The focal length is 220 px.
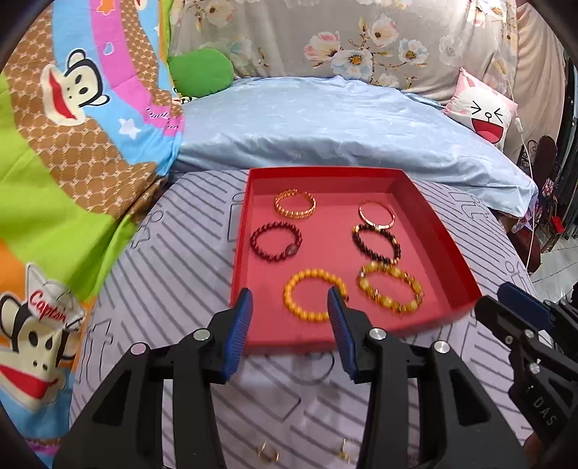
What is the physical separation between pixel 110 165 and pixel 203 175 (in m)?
0.199

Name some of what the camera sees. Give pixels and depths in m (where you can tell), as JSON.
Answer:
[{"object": "gold cuff", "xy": [295, 208], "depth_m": 0.317}, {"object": "green cushion", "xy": [201, 72], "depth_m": 0.742}, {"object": "yellow bead bracelet", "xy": [313, 300]}, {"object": "white face pillow", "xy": [486, 112]}, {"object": "thin gold bangle", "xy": [376, 214]}, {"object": "amber bracelet", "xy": [390, 293]}]

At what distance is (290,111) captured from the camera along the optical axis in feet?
1.824

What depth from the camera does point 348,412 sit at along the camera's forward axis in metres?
0.142

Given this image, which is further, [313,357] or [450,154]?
[450,154]

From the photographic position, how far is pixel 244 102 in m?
0.635

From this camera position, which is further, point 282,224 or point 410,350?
point 282,224

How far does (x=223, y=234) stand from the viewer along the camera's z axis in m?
0.288

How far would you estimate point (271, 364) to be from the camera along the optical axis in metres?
0.176

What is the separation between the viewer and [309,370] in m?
0.172

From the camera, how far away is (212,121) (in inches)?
19.97

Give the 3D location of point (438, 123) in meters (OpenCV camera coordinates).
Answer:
(0.588, -0.437, 0.647)

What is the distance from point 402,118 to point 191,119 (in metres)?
0.665

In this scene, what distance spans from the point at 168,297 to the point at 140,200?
221mm

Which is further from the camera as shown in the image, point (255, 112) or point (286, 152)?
point (255, 112)

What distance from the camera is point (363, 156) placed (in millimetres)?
432

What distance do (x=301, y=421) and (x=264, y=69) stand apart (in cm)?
127.9

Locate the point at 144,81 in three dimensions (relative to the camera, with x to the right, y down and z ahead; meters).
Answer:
(-0.412, -0.437, 0.419)
